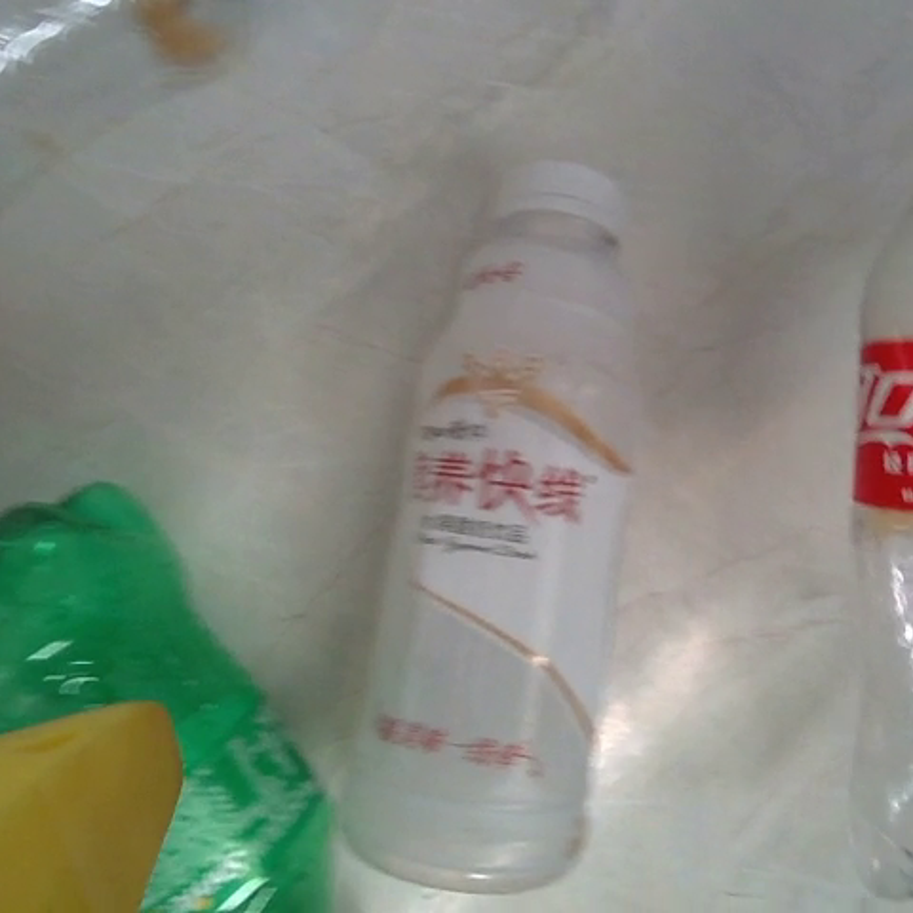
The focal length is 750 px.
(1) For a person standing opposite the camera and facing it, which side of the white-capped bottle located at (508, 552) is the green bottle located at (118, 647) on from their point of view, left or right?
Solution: right
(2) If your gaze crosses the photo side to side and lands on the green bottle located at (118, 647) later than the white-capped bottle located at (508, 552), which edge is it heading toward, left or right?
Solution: left
